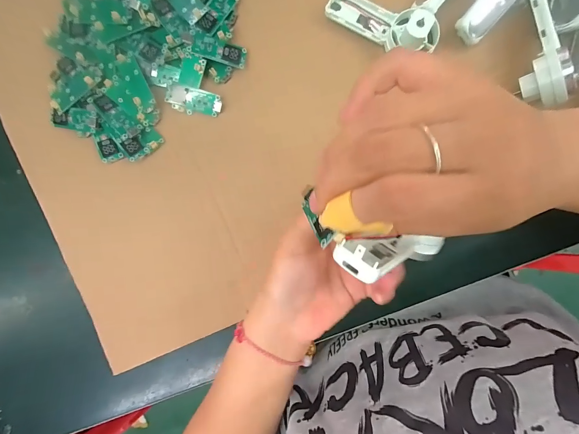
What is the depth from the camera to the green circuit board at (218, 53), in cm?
24.9
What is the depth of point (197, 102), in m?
0.254
